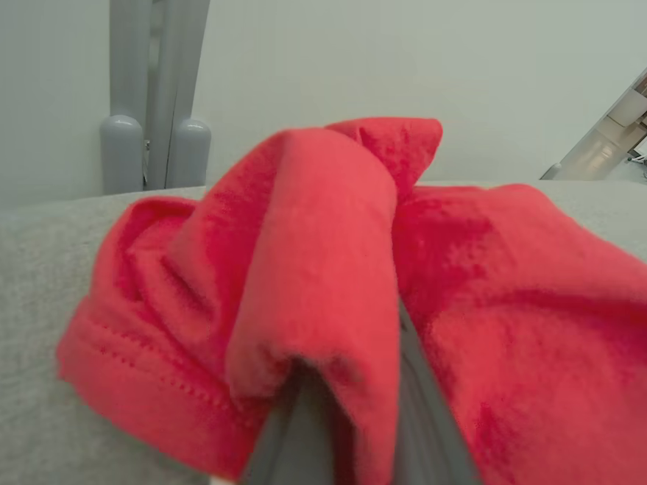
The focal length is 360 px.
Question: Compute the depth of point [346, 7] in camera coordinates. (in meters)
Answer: It's about 0.395 m away.

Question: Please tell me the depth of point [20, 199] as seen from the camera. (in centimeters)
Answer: 39.7 cm, roughly.

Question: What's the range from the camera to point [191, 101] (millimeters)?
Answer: Close to 398 mm.

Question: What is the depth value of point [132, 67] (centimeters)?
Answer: Around 35.3 cm.

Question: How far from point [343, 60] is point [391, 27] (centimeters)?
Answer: approx 7.2 cm

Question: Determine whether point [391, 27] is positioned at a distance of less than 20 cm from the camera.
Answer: No.

